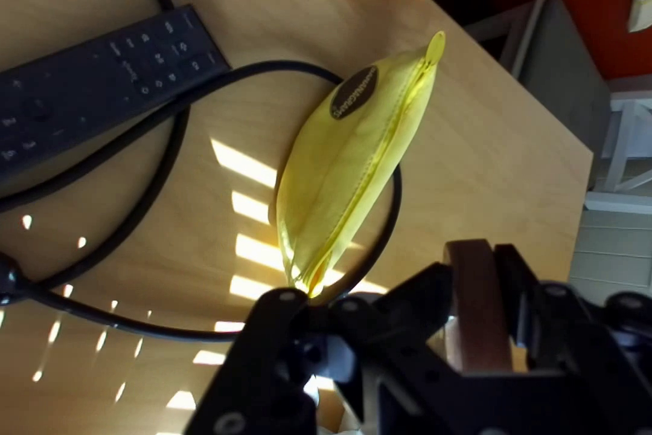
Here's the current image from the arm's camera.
(1) For this photo, is the brown disc or the yellow banana-shaped pouch closer to the camera?
Solution: That would be the brown disc.
(2) For a two-finger grasp, how wide is the yellow banana-shaped pouch (metres)? No need to be exact.
Solution: Approximately 0.08 m.
(3) What's the biggest dimension of the yellow banana-shaped pouch (metres)? No need to be exact.
Solution: About 0.18 m, I think.
